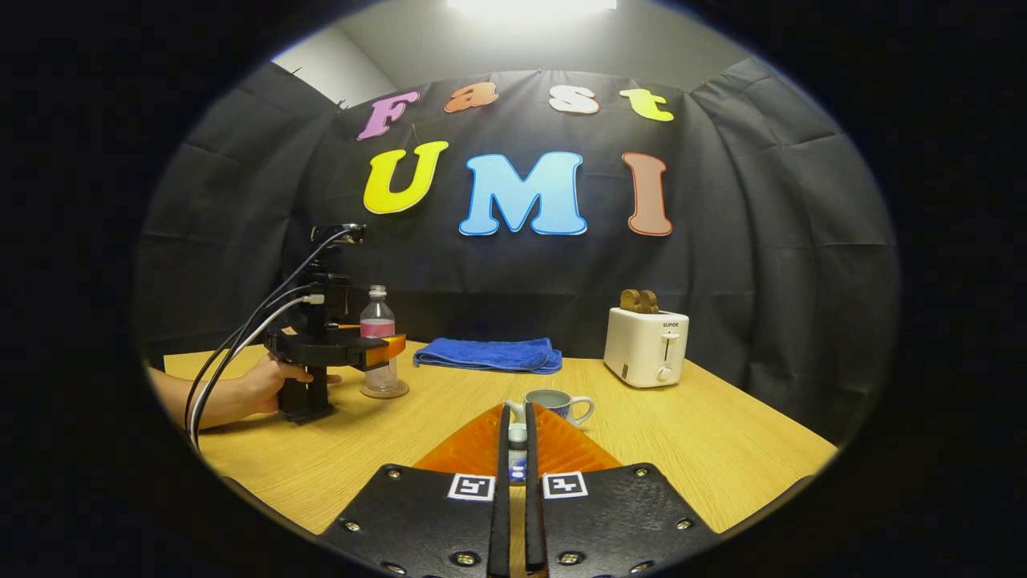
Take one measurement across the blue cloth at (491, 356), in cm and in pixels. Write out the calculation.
True size: about 37.0 cm
Endpoints: (413, 356), (562, 356)
Size in pixels = 562 - 413 = 149 px
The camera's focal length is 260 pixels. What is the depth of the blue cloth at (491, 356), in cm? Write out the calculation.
Distance from the camera = focal length * true size / size in pixels = 260 * 37.0 / 149 = 64.6 cm
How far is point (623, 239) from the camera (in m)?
0.655
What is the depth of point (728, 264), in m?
0.578
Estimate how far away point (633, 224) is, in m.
0.650
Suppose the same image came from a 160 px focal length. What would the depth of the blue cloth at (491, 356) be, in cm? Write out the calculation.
Distance from the camera = focal length * true size / size in pixels = 160 * 37.0 / 149 = 39.7 cm
